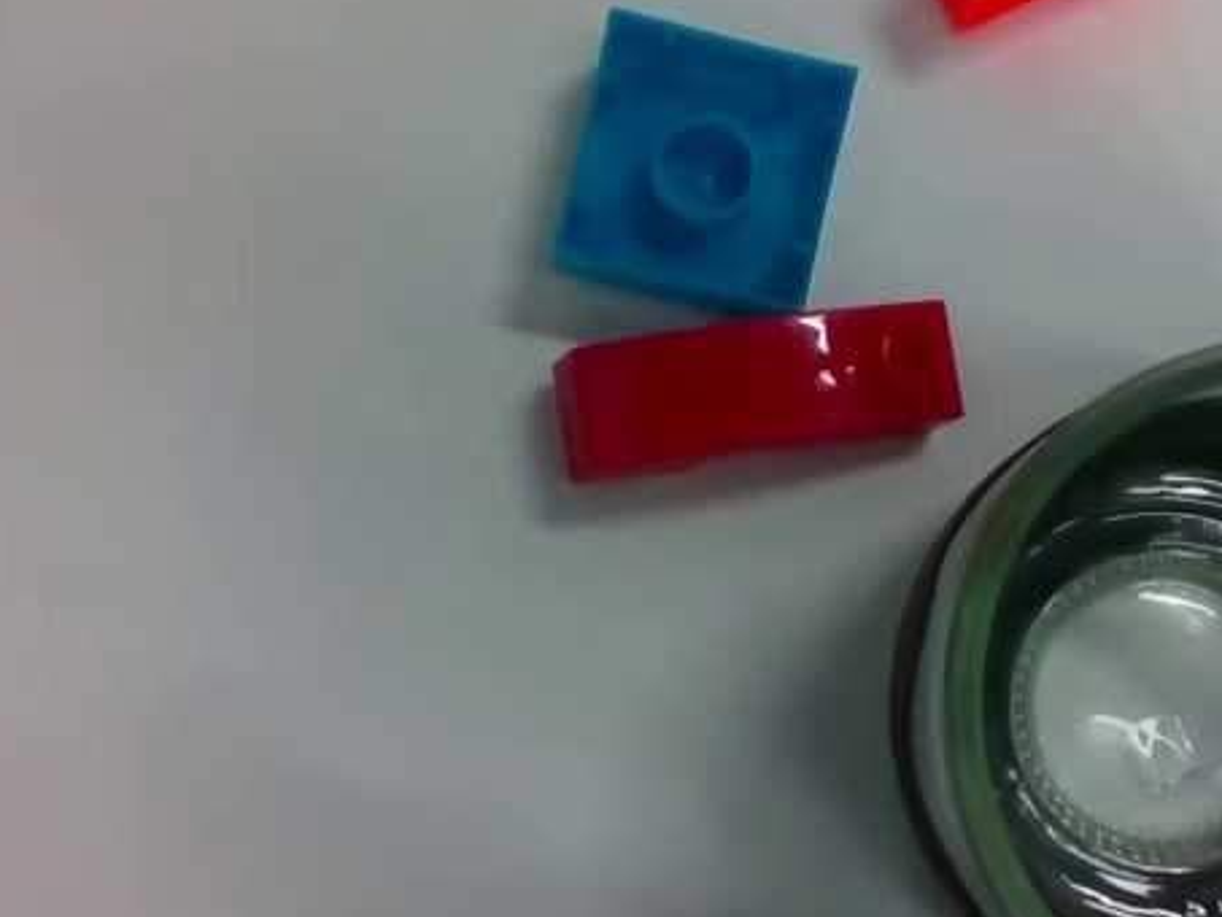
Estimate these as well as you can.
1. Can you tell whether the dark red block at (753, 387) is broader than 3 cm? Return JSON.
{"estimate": false}
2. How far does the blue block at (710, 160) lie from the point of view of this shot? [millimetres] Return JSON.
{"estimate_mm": 206}
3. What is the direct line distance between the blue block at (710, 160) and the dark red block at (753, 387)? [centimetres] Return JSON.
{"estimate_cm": 3.0}
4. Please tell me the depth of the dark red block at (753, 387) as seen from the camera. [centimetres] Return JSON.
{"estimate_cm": 20.2}
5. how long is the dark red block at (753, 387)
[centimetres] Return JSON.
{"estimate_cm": 5.0}
